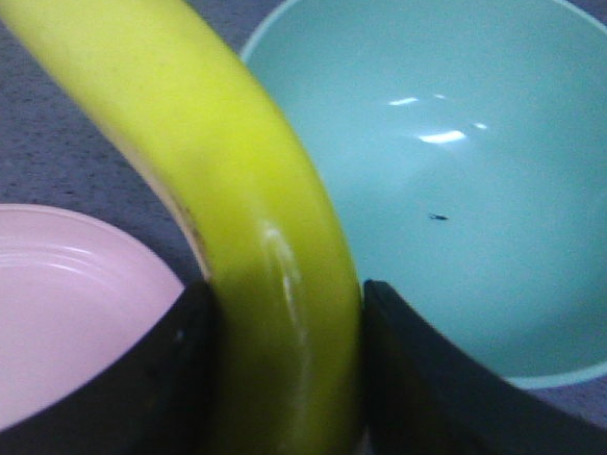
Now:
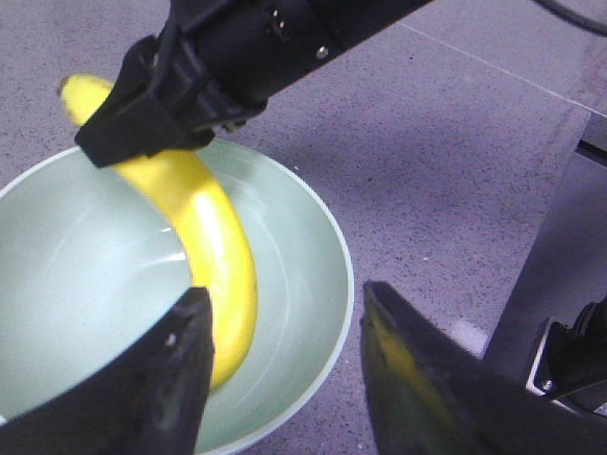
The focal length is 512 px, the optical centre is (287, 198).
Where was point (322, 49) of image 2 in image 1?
moved
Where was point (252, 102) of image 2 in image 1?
moved
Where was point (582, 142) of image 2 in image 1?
out of view
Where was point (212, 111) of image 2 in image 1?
moved
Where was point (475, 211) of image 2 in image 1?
out of view
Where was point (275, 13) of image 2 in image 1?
moved
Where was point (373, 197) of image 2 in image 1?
out of view
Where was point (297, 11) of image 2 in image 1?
moved
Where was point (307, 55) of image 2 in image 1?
moved
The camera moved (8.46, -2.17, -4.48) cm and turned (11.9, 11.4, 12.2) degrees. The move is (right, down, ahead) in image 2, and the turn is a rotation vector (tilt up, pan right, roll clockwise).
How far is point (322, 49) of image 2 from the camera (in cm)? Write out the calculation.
Match in image 1: it moved, so can't triangulate
Depth ≈ 20.7 cm
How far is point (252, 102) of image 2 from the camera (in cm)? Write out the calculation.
Match in image 1: it moved, so can't triangulate
Depth ≈ 22.8 cm
